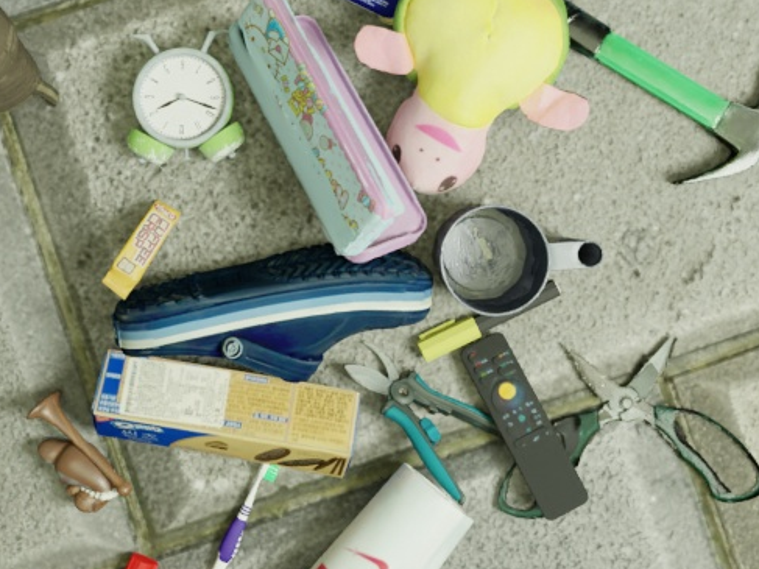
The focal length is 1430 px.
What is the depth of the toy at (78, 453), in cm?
114.4
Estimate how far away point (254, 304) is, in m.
1.078
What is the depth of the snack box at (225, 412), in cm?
113.5
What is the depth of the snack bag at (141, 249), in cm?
113.8
